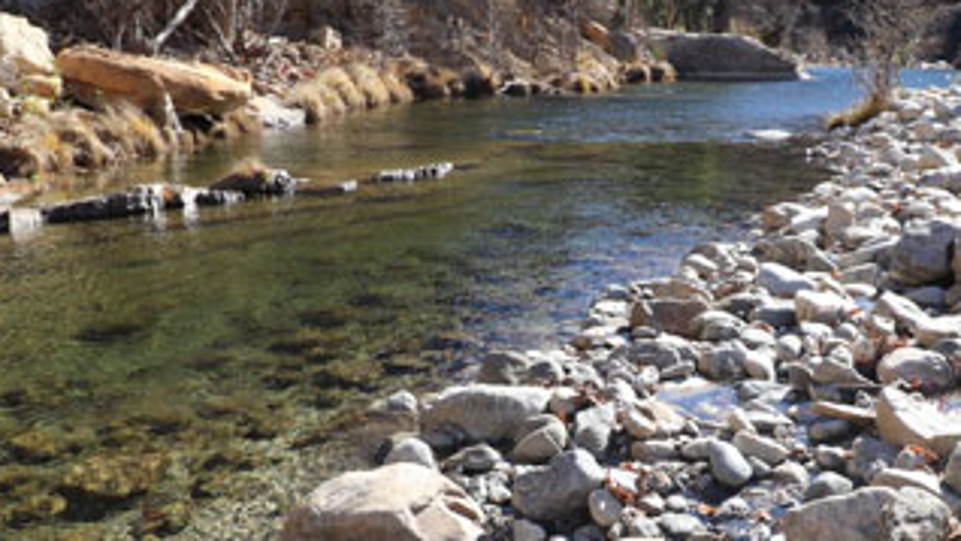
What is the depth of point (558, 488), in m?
3.086
